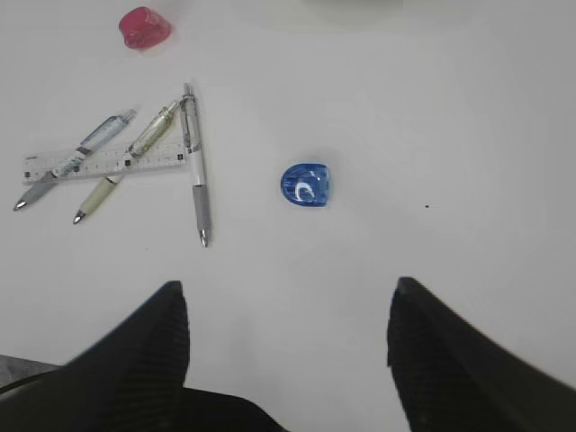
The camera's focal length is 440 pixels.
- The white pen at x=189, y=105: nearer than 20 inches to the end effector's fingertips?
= yes
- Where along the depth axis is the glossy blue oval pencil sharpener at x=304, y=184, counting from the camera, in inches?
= 15
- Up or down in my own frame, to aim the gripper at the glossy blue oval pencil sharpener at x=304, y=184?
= down
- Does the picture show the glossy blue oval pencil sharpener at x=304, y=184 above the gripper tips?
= yes
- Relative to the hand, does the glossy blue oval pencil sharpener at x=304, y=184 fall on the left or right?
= right
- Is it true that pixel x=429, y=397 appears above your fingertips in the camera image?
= no
